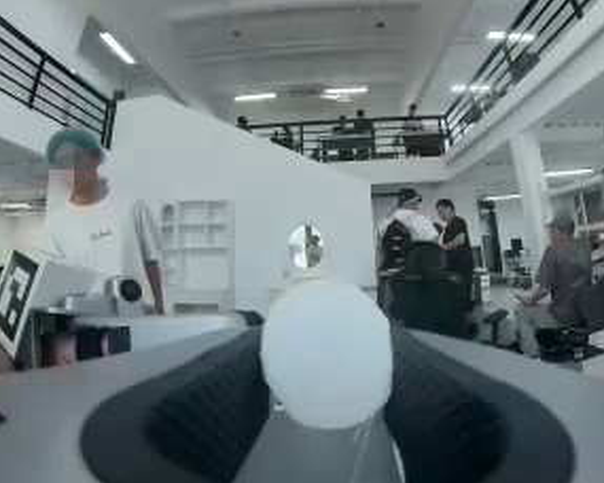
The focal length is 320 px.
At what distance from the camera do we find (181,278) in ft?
14.001

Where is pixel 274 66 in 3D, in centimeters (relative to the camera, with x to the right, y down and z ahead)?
(-78.9, -446.6, 739.9)

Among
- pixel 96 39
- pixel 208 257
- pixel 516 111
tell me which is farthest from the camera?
pixel 96 39

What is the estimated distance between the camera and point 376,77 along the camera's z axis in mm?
7797

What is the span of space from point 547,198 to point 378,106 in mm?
7184

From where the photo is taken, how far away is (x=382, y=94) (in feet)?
28.345

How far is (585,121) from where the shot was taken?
3.243m

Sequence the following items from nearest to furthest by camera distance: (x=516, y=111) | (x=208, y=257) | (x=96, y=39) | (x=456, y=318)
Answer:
1. (x=456, y=318)
2. (x=516, y=111)
3. (x=208, y=257)
4. (x=96, y=39)

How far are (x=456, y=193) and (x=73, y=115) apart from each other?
7401 mm

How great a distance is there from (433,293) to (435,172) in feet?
14.995

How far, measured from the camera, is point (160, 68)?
6086mm

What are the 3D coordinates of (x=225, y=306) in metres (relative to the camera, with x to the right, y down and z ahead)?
(-0.963, 0.829, 4.081)

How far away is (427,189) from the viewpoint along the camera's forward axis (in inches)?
253.22

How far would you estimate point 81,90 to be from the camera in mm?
4541

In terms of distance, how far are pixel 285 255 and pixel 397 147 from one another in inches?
134.93

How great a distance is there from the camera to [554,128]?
11.174 ft

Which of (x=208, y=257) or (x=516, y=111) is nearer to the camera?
(x=516, y=111)

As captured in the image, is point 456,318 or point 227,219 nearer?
point 456,318

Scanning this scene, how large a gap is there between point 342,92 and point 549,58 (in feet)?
22.537

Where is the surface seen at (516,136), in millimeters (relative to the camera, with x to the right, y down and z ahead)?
(2544, -1162, 3135)

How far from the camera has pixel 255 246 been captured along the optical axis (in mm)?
4342

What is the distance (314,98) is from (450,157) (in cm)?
506.9

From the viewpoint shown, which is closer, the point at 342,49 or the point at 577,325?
the point at 577,325
